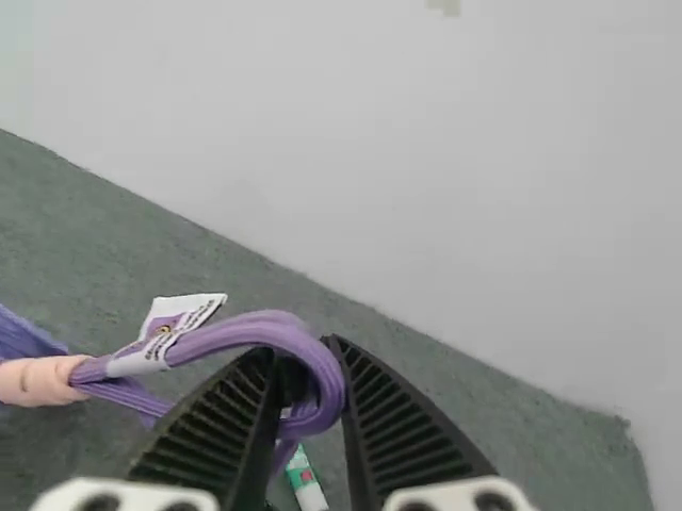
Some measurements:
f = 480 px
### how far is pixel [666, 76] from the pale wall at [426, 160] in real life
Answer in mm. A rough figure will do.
Approximately 224 mm.

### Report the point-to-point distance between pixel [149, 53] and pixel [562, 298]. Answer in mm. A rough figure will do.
Approximately 529 mm.

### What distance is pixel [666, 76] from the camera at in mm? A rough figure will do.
Approximately 429 mm.

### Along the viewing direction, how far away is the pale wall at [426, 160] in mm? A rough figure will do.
Approximately 505 mm.

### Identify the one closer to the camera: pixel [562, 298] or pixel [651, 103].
Pixel [651, 103].

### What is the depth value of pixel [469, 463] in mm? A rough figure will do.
Approximately 82 mm.

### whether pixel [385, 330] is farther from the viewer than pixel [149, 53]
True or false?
True.

